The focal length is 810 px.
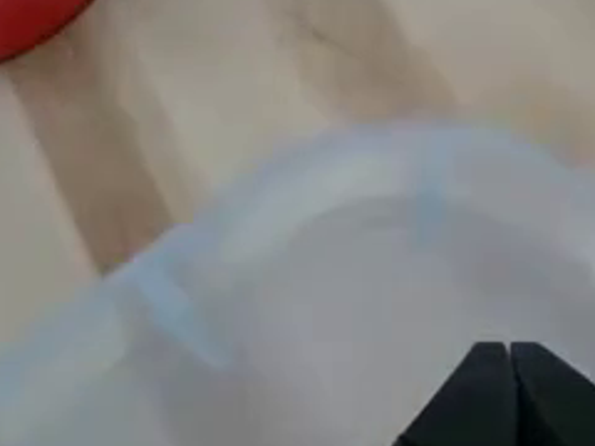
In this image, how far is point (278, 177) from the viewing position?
0.27 m

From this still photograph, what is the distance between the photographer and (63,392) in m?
0.26

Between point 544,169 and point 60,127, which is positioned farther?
point 60,127

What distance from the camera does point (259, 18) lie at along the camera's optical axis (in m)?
0.30

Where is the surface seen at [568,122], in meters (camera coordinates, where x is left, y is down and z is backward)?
(-0.090, -0.034, -0.260)

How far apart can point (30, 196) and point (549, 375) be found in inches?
9.04

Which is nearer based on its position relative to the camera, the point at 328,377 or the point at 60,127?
the point at 328,377

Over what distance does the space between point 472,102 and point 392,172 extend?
3.7 cm

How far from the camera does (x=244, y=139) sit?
28.0cm

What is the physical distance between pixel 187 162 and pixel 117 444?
0.304 feet

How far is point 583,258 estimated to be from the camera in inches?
9.56

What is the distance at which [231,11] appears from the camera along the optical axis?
0.30m

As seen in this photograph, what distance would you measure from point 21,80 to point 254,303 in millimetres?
121

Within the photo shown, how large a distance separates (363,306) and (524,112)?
85mm

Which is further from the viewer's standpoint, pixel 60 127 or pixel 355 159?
pixel 60 127

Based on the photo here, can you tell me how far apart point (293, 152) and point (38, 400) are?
11.0 cm

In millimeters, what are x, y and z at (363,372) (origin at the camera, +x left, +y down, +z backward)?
(-20, 45, -244)

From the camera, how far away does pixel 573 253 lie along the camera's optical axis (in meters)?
0.24

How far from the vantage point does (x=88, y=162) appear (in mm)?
287

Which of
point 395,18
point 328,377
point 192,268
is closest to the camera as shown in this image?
point 328,377

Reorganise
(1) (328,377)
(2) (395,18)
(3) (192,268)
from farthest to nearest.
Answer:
(2) (395,18)
(3) (192,268)
(1) (328,377)

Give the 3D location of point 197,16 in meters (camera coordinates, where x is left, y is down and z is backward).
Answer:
(0.035, -0.074, -0.302)

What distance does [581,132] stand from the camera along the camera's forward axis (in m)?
0.26
